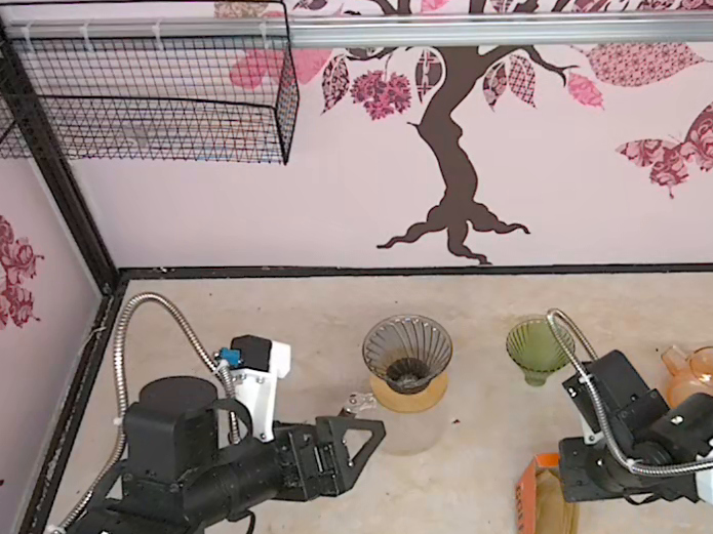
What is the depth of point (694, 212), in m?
1.207
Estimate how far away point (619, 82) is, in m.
1.036
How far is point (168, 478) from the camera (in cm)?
53.7
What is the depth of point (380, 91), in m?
1.035
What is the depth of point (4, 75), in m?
0.940
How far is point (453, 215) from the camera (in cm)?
120.7
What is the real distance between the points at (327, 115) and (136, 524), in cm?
70.0
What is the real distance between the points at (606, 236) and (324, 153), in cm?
48.3
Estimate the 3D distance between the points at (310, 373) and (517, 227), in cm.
42.2
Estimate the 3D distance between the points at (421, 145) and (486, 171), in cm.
11.2
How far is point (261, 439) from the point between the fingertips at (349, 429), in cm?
10.8
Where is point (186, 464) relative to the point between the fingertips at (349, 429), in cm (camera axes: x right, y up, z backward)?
-10.1, -0.5, 17.6
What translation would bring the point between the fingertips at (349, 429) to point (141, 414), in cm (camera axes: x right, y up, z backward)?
-12.7, 3.5, 19.6
